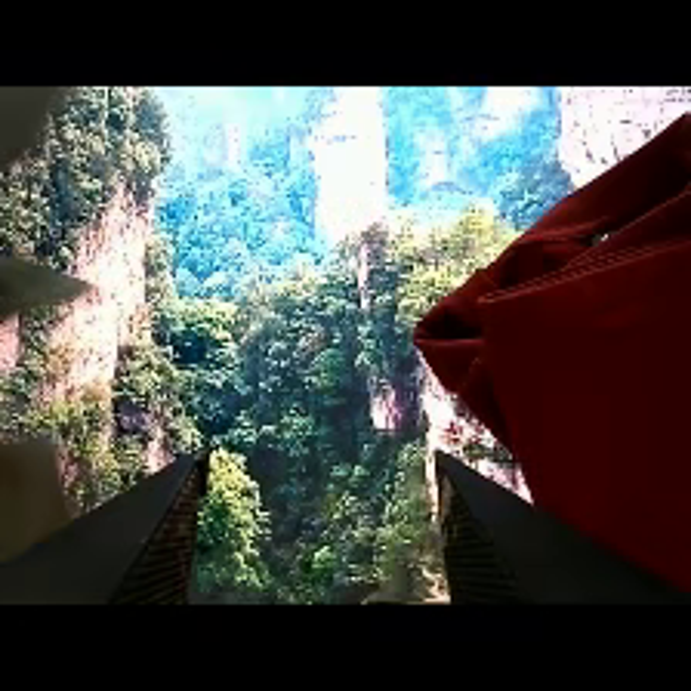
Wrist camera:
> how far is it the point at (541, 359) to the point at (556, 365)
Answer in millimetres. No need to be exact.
Roughly 9 mm.
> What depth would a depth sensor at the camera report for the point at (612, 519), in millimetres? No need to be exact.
The point at (612, 519) sits about 418 mm away.
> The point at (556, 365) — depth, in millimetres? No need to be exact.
Roughly 403 mm from the viewpoint.
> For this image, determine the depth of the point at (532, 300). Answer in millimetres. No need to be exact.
Somewhere near 395 mm.
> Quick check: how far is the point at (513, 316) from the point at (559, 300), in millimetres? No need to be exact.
It comes to 26 mm.
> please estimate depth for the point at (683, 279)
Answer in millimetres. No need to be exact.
It's about 383 mm away.
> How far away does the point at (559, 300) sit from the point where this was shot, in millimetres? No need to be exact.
It's 394 mm away.
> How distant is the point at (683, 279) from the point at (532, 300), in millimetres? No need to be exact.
79 mm or so.
